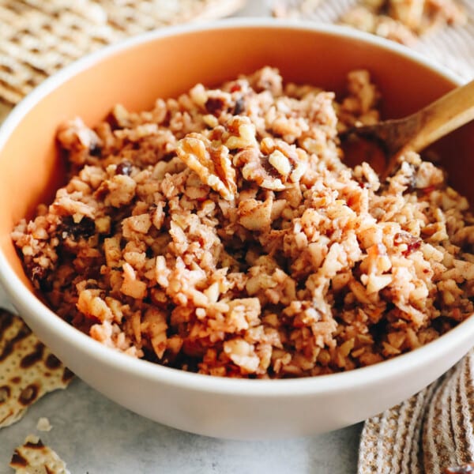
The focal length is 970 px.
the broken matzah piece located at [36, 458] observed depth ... 13.2 inches
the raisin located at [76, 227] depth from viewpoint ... 13.6 inches
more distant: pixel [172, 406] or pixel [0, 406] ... pixel [0, 406]
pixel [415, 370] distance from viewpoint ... 11.7 inches
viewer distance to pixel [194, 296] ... 12.1 inches
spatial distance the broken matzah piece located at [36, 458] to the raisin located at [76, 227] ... 3.2 inches
